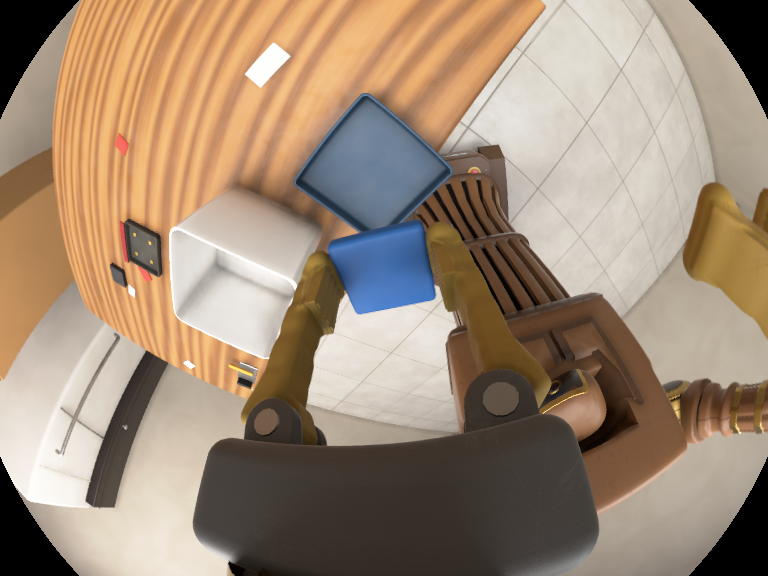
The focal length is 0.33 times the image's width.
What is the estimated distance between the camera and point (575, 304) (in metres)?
0.359

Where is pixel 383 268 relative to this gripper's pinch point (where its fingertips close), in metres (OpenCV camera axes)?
(0.001, 0.004, -0.004)

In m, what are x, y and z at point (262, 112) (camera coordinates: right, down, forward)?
(-0.154, -0.222, 0.240)

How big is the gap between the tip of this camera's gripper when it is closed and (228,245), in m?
0.174

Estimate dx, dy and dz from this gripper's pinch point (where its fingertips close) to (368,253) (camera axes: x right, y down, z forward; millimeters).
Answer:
(-7, -3, -10)

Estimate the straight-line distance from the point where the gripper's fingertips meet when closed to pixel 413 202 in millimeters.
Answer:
213

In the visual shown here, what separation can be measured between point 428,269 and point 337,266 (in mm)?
48

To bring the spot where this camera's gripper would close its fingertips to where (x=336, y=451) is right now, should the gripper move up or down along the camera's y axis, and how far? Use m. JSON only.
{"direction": "down", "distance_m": 0.047}

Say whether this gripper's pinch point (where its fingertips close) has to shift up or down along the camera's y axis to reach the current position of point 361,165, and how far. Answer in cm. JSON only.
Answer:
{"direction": "up", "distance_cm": 14.0}

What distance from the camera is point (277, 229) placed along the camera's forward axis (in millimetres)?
275

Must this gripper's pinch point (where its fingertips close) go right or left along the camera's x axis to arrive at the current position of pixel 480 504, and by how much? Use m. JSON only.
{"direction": "right", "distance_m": 0.016}

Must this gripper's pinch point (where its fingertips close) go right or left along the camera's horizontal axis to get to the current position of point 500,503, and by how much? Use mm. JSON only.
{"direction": "right", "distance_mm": 19}

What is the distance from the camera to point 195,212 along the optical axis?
217 millimetres

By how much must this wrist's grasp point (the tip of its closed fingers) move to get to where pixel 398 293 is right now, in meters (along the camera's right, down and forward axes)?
(0.009, 0.018, 0.006)

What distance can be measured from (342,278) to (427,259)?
46 millimetres

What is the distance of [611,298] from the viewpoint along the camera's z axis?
1.421 m

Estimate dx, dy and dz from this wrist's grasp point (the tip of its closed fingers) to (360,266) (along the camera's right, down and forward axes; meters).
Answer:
(-0.011, 0.003, -0.005)

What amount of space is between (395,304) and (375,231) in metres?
0.046

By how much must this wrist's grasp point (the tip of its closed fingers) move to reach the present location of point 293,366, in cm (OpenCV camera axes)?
(-3.2, 4.3, -5.1)

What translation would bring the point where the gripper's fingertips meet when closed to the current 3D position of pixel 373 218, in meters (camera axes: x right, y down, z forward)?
(-0.014, -0.081, 0.204)
